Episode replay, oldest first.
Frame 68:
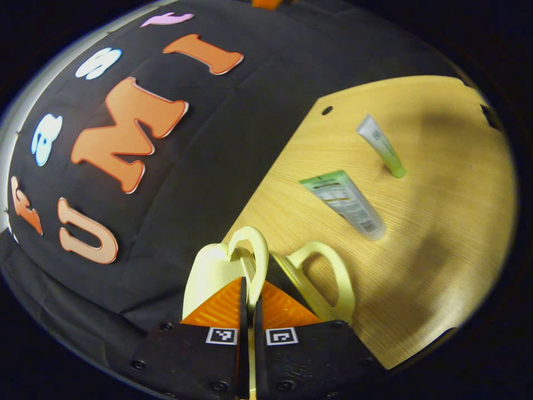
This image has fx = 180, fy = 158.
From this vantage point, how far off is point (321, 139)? about 49.5cm
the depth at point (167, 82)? about 39.9cm
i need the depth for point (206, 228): about 63.7cm
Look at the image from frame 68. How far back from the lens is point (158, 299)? about 63.0cm
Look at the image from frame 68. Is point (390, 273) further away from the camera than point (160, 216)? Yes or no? no
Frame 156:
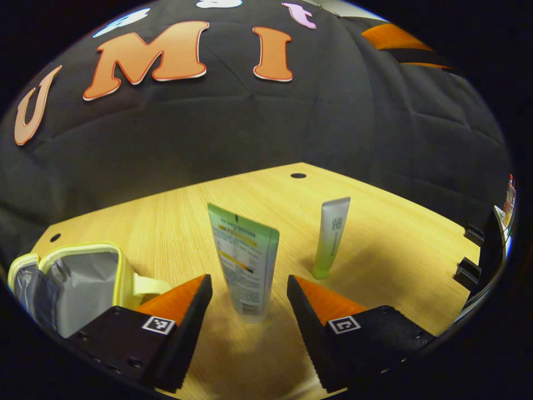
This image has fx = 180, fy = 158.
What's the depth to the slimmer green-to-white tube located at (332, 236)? about 17.5cm
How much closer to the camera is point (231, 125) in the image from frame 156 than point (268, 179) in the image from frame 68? 12.3cm
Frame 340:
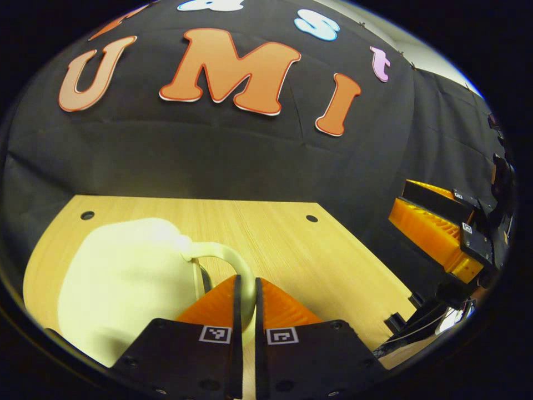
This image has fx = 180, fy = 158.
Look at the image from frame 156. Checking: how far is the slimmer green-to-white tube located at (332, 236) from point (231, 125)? about 50.1cm
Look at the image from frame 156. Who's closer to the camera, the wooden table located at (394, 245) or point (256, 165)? the wooden table located at (394, 245)
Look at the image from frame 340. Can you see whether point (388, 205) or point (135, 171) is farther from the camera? point (388, 205)
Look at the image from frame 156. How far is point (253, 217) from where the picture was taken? about 35.7cm
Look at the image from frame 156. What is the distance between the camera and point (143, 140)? about 39.1cm
